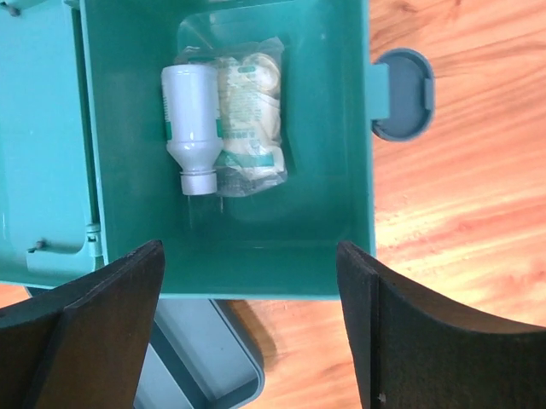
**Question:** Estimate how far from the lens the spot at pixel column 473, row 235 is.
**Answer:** About 30.3 centimetres.

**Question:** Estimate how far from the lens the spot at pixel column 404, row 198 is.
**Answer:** About 30.8 centimetres.

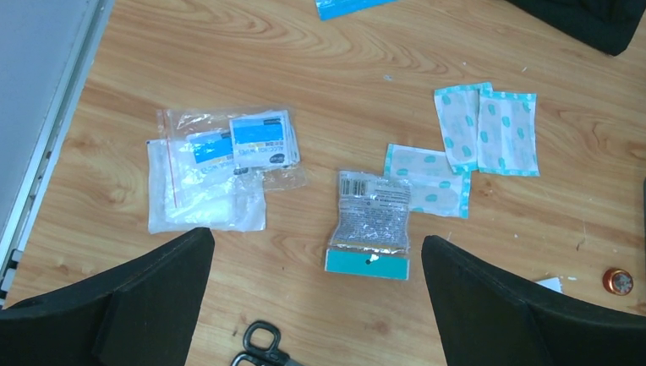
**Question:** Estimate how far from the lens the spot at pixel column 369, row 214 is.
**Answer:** About 34.2 centimetres.

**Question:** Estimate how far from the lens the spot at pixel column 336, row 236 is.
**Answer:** About 34.4 centimetres.

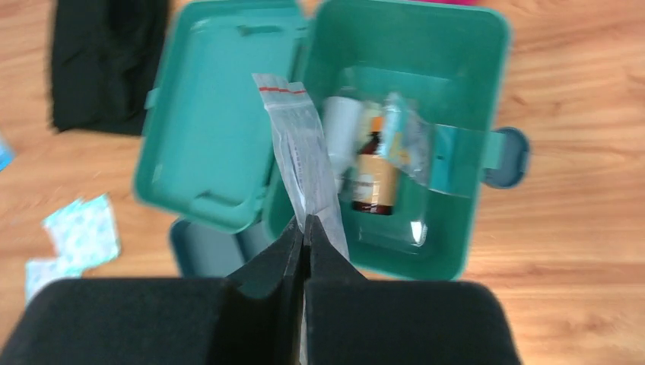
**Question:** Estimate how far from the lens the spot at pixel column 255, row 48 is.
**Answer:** About 32.5 centimetres.

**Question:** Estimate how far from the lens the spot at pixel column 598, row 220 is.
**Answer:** About 32.8 centimetres.

